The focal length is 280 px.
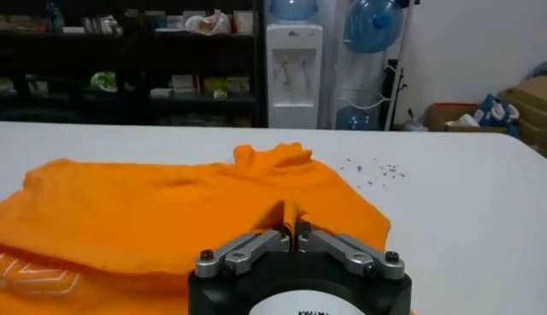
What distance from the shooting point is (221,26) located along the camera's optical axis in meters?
1.507

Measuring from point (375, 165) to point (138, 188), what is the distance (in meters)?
0.392

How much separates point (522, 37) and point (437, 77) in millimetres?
505

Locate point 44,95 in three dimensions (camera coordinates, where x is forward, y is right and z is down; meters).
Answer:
(1.855, -1.544, -0.442)

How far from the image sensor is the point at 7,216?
38.4 centimetres

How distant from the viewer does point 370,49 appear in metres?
1.416

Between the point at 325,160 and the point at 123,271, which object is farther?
the point at 325,160

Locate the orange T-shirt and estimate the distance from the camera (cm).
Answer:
(172,214), 39.2 cm

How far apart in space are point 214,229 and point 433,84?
202.7 cm

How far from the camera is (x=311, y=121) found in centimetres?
168.6

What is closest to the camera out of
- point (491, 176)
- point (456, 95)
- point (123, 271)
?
point (123, 271)

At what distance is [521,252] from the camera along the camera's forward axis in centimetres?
33.0

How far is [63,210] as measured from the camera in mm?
395

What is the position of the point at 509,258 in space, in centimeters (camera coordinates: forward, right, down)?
(32.2, 27.0, 11.2)

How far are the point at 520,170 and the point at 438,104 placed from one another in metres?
1.708

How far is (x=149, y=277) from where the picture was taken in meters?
0.288

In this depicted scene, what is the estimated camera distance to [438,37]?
175.5 centimetres

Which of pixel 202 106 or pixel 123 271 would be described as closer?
pixel 123 271
